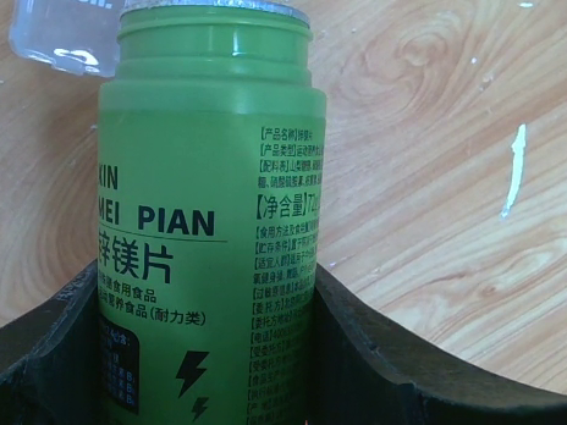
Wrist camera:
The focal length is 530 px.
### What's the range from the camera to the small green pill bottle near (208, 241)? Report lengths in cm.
9.6 cm.

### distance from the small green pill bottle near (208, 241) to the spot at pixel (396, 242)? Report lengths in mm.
110 mm.

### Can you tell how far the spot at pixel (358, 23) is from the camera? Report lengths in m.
0.170 m.

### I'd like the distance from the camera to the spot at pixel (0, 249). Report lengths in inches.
6.0 in.

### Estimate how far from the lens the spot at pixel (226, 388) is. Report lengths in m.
0.101 m.

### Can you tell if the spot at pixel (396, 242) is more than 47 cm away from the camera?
No.

